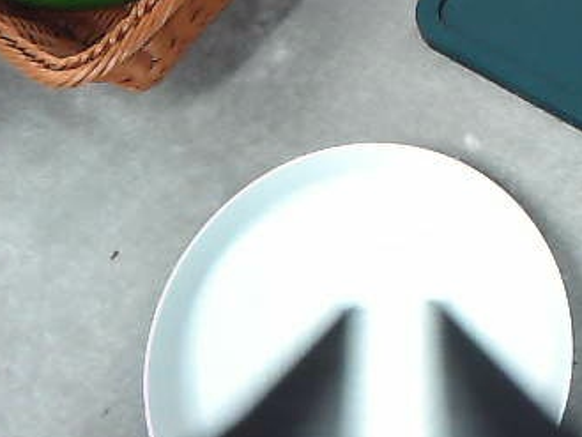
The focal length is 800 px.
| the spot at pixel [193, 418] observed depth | 36.4 cm |
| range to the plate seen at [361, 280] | 36.6 cm |
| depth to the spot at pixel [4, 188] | 46.6 cm |
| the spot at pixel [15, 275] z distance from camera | 43.9 cm |
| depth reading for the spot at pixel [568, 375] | 30.9 cm |
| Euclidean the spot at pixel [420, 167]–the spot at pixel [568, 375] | 11.4 cm |
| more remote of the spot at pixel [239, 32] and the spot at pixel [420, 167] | the spot at pixel [239, 32] |
